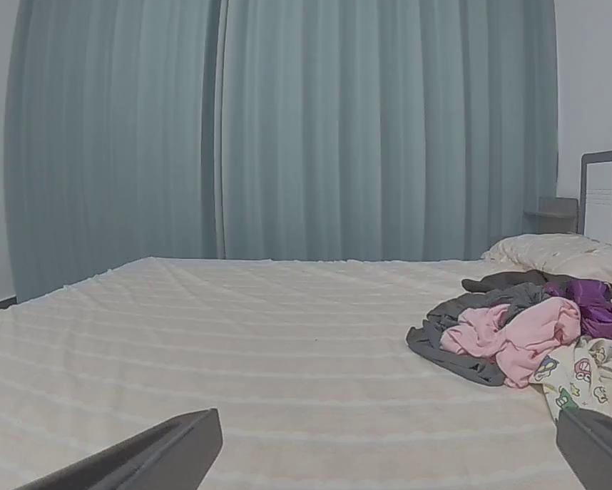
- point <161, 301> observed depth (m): 1.0
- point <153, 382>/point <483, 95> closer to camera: point <153, 382>
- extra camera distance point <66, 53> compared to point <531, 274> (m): 1.3
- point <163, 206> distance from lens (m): 1.9
